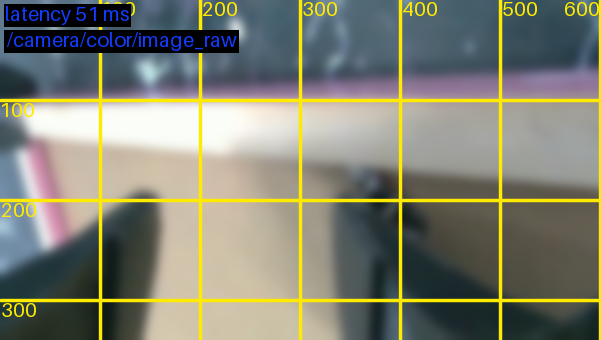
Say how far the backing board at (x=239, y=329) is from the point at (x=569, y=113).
14.5 cm.
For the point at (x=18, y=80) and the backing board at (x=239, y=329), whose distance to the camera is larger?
The point at (x=18, y=80).
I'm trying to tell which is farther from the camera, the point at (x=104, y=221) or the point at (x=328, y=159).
The point at (x=328, y=159).
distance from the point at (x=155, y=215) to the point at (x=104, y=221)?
2.2 cm.
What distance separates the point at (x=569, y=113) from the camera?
9.6 cm.
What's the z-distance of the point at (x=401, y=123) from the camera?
12.2 cm.
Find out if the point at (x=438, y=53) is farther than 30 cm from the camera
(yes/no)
No.
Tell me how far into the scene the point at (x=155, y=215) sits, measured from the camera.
14.1 cm.
